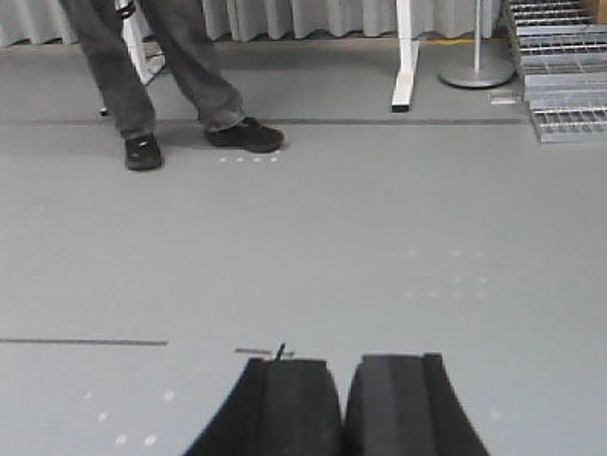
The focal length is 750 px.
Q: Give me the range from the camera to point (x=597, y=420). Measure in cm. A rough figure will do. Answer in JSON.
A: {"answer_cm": 126}
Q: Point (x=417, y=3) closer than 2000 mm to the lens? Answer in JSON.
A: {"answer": false}
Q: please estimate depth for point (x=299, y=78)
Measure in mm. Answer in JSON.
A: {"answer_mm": 2769}
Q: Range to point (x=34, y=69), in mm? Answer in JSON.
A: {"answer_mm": 3139}
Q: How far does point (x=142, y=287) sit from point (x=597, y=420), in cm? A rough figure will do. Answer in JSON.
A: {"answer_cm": 100}
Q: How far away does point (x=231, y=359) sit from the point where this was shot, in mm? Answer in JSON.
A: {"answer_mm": 1485}
